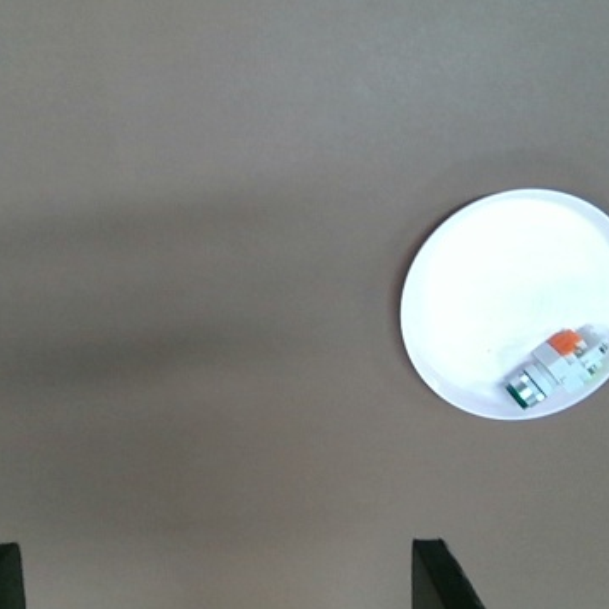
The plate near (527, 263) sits 42.1 cm from the gripper's fingertips.
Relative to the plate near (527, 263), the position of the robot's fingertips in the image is lower.
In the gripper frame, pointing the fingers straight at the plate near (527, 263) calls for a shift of 22.1 cm right and 5.7 cm up.
